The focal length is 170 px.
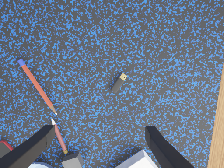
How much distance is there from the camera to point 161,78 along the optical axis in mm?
373

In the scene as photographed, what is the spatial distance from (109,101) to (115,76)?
0.06m

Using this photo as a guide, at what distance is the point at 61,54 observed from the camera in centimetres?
37.4

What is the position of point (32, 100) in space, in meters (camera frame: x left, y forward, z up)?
(0.180, 0.397, -0.038)

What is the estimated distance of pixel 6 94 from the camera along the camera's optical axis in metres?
0.40

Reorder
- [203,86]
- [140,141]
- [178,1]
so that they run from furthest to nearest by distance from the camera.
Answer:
[140,141]
[203,86]
[178,1]

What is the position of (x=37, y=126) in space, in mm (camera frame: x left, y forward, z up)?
(176, 408, -99)

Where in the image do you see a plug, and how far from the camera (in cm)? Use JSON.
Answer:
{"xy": [118, 83], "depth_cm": 37.1}

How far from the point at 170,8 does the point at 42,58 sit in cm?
28.4

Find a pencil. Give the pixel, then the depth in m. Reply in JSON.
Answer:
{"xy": [36, 85], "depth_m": 0.379}

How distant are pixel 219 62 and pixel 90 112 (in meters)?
0.29

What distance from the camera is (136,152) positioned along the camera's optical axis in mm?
407

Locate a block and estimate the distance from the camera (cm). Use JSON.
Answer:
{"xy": [73, 161], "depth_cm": 39.5}

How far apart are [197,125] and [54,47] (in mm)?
358

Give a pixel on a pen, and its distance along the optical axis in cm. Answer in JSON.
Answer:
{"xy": [59, 137], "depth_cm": 40.0}

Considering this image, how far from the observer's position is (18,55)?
14.94 inches

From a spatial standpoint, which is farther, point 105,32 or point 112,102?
point 112,102

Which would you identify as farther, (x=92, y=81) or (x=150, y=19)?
(x=92, y=81)

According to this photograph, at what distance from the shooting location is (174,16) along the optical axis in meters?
0.35

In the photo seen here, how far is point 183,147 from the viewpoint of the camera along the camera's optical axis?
399 mm

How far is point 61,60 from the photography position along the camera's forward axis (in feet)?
1.24
